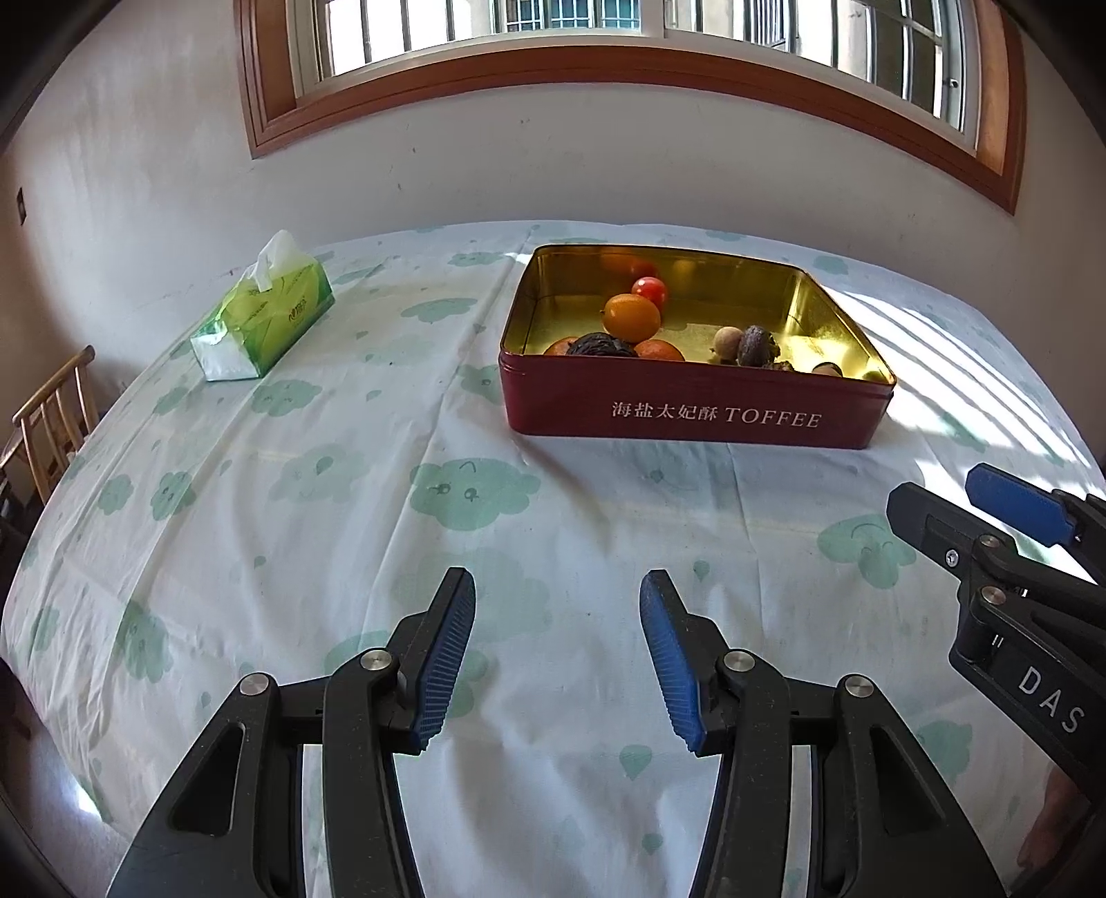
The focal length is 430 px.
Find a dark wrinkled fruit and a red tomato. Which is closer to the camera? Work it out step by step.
Dark wrinkled fruit: at (593, 344), depth ≈ 20.2 cm
Red tomato: at (650, 288), depth ≈ 30.9 cm
Comparison: 20.2 < 30.9
Answer: dark wrinkled fruit
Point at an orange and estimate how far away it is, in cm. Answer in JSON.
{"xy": [631, 319], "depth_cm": 28.2}
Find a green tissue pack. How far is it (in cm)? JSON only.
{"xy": [282, 294], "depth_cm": 31.3}
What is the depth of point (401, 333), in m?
0.326
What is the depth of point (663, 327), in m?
0.312
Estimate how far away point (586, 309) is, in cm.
33.5
